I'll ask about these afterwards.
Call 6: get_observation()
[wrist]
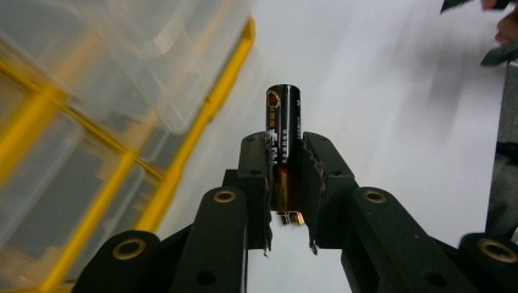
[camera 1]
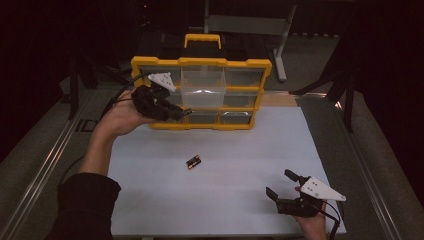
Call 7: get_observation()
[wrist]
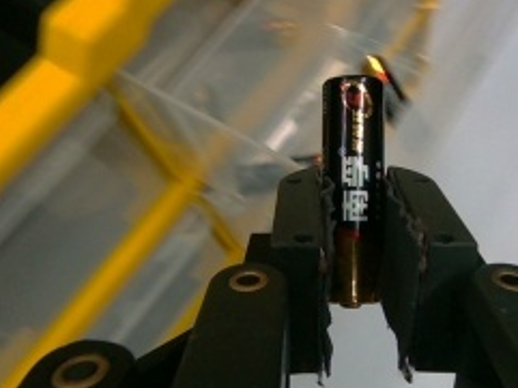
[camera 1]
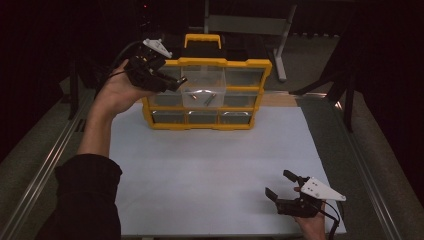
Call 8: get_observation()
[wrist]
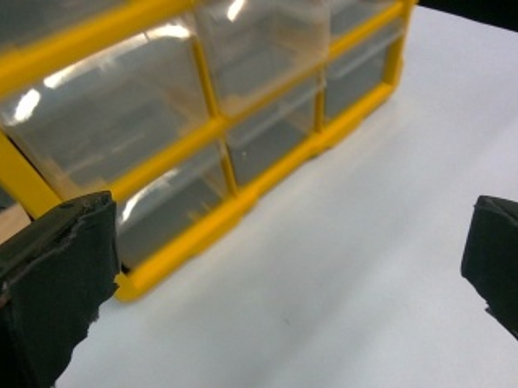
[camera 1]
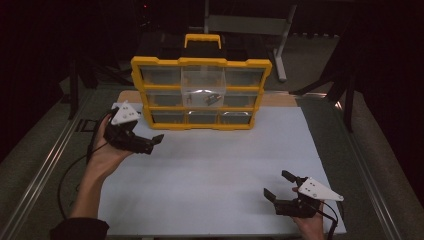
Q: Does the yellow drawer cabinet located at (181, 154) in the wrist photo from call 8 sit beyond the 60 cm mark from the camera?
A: no
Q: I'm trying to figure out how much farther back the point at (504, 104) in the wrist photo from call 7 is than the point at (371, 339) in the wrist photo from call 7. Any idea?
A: about 6.6 cm
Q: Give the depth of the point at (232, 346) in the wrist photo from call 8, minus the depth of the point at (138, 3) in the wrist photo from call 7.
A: 13.1 cm
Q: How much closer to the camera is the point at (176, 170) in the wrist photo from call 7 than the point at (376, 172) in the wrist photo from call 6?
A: 12.5 cm
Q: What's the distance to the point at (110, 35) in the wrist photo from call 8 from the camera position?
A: about 18.0 cm
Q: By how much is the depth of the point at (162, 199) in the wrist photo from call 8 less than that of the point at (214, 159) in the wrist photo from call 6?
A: 9.9 cm
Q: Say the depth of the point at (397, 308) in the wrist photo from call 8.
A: about 28.5 cm
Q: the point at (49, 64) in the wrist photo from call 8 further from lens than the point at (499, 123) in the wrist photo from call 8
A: no
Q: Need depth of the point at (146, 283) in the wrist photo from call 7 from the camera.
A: about 23.2 cm
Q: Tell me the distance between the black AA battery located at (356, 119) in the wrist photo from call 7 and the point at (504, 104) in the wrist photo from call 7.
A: about 43.2 cm
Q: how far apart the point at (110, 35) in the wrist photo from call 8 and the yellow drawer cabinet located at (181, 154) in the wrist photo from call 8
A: about 9.5 cm
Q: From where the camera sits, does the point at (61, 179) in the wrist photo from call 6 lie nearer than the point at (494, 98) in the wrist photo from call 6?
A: yes
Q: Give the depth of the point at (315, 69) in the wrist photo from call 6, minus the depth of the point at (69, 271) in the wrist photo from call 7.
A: 20.5 cm
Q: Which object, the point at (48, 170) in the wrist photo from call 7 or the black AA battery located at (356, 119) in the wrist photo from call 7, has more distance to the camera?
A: the point at (48, 170) in the wrist photo from call 7
